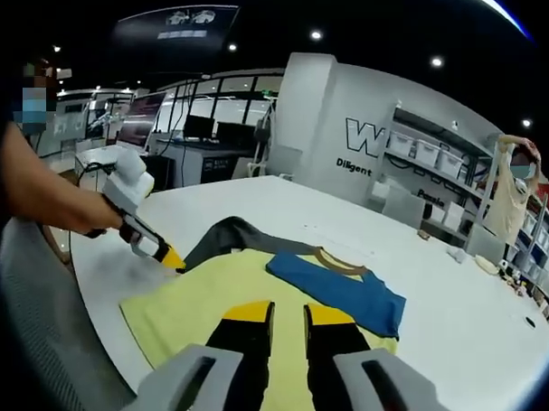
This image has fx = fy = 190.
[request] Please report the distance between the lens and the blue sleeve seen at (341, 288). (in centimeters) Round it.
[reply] 33cm.
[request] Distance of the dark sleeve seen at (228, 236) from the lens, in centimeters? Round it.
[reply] 43cm.
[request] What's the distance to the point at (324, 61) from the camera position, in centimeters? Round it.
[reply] 215cm.
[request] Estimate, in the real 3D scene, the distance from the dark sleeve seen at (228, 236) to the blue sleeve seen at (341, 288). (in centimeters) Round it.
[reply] 27cm.
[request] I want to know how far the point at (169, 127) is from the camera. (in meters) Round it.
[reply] 4.61m.
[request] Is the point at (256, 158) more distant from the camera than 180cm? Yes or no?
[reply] Yes.
